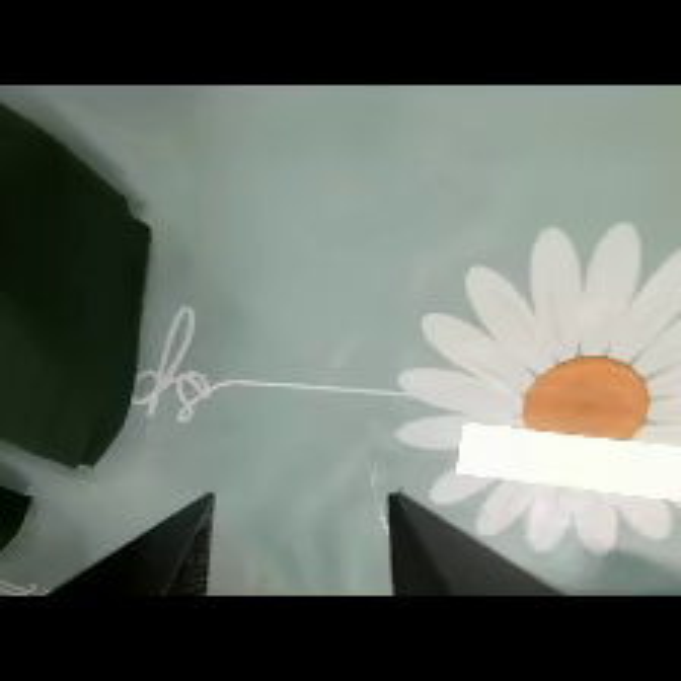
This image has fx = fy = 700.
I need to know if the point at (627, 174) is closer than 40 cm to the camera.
yes

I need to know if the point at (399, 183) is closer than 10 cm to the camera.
no

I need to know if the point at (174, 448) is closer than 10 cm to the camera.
no

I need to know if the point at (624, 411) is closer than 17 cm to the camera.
no

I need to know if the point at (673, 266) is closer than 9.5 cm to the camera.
no

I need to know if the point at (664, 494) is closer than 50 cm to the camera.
yes

